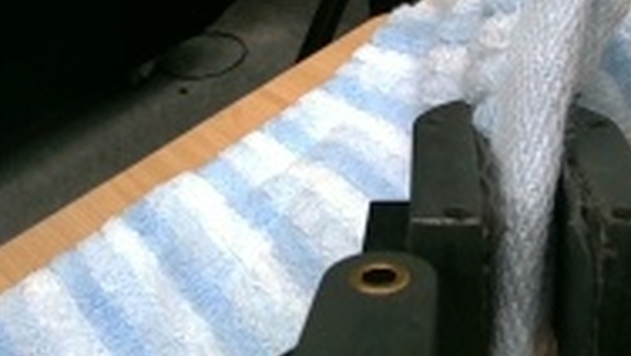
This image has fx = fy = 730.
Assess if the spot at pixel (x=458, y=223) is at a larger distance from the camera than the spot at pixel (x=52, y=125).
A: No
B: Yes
A

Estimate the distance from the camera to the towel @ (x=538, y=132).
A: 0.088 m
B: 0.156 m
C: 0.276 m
A

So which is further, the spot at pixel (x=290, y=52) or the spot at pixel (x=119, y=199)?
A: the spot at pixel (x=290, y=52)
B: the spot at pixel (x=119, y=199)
A

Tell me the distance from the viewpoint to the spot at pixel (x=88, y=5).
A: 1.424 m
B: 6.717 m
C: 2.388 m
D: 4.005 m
A

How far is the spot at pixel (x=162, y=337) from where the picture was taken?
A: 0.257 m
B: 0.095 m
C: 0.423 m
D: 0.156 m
D

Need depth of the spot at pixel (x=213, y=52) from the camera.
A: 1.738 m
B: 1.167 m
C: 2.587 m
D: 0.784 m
A

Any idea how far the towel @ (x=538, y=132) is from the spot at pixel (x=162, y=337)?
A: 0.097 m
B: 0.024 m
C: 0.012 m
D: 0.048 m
A

